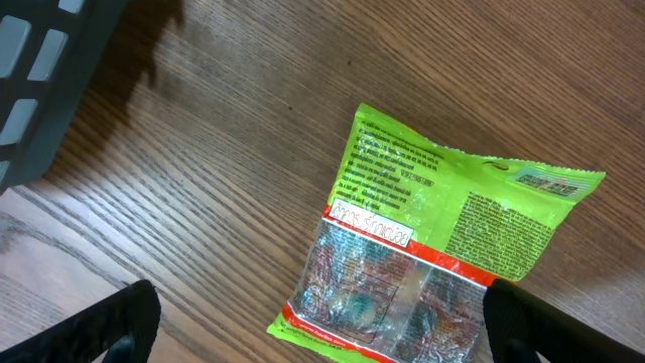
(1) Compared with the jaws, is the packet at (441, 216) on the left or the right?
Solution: To grasp the packet at (441, 216), the jaws have to slide right.
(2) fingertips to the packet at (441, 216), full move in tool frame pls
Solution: Using the gripper's own axes, the move from the fingertips to the packet at (441, 216) is 6.8 cm to the right, 2.8 cm down and 8.9 cm forward.
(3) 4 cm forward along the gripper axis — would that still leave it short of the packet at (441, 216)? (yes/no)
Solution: Yes.
